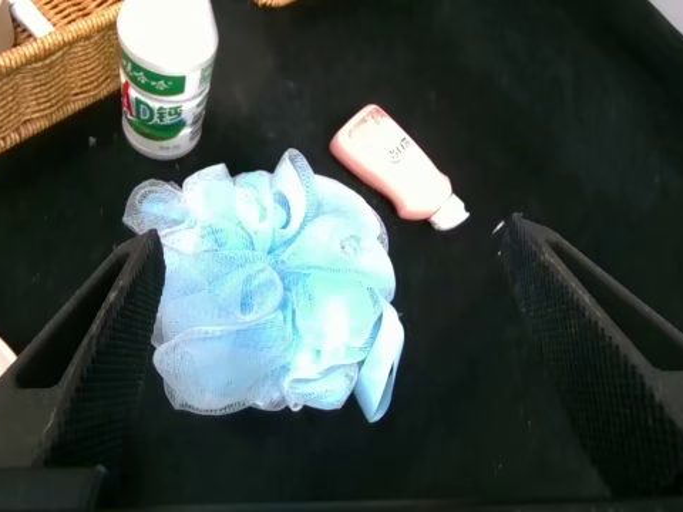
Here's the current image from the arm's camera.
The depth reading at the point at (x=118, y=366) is 8.7 centimeters.
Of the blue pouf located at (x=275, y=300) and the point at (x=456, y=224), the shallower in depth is the blue pouf located at (x=275, y=300).
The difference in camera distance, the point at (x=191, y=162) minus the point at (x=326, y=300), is 9.8 centimeters.
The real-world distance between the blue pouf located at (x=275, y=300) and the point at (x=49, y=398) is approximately 13.4 centimeters.
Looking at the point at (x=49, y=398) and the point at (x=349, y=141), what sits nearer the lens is the point at (x=49, y=398).
